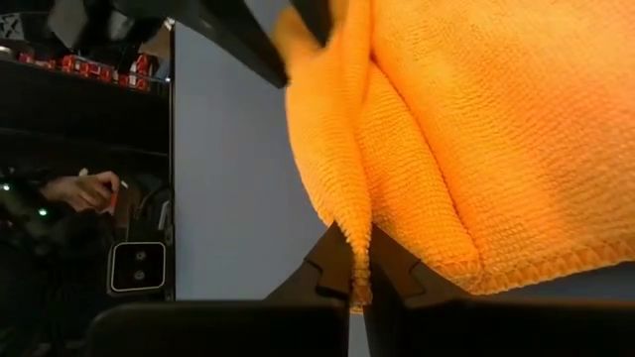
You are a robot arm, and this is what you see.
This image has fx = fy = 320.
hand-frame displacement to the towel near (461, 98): right: 38 millimeters, up: 44 millimeters, forward: 16 millimeters
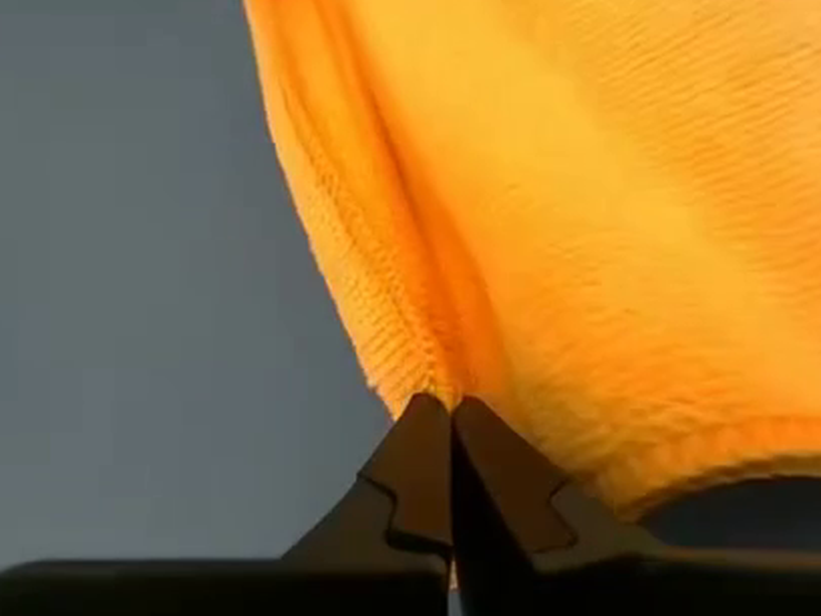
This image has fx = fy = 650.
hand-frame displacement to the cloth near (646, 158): right: 40 millimeters, up: 41 millimeters, forward: 28 millimeters
